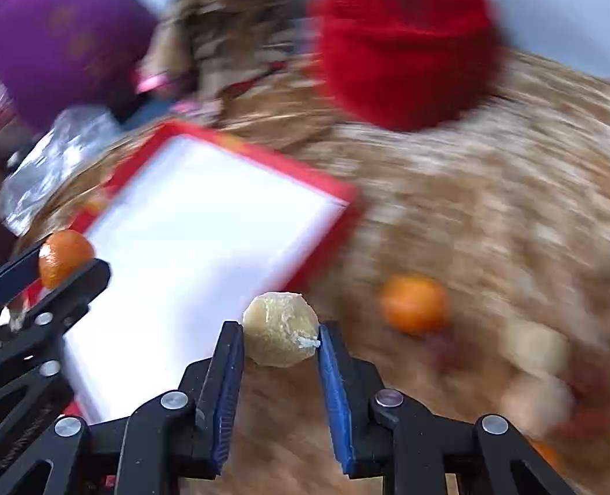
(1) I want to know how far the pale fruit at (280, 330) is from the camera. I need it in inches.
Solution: 4.5 inches
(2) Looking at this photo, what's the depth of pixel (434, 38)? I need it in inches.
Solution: 8.2 inches
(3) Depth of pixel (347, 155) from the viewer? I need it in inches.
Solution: 10.9 inches
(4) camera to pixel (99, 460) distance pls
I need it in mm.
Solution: 58 millimetres
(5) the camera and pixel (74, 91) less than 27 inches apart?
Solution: yes
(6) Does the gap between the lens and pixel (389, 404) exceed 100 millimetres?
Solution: no
